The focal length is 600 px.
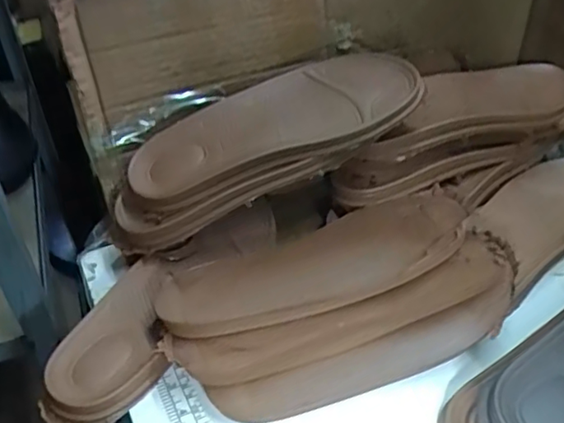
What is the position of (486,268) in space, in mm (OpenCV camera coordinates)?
(166, 47, 484)

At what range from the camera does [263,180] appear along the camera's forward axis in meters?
0.527

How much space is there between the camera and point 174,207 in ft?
1.720

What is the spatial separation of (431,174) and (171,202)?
24.6cm

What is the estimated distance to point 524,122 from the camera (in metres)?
0.594

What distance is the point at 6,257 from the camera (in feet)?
1.929

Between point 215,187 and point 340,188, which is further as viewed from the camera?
point 340,188

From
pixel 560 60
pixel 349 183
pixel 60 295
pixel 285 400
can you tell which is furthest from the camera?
pixel 60 295

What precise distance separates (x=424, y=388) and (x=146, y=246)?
264 mm

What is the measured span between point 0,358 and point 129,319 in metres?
0.257

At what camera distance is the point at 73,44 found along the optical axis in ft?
1.782

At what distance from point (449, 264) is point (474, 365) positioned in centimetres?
8.2

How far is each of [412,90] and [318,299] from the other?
200 millimetres

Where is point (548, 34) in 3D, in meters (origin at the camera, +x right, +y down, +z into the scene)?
(0.297, -0.197, 0.663)

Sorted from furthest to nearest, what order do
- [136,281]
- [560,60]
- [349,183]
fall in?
[560,60] → [349,183] → [136,281]

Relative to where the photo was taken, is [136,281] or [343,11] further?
[343,11]

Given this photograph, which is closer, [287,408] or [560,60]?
[287,408]

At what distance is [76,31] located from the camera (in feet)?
1.782

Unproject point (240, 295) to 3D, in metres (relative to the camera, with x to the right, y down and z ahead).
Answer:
(-0.033, 0.065, 0.461)

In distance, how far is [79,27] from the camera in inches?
20.69

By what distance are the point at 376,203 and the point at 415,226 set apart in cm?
6.2

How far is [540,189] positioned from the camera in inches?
24.10

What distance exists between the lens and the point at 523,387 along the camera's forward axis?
363 millimetres
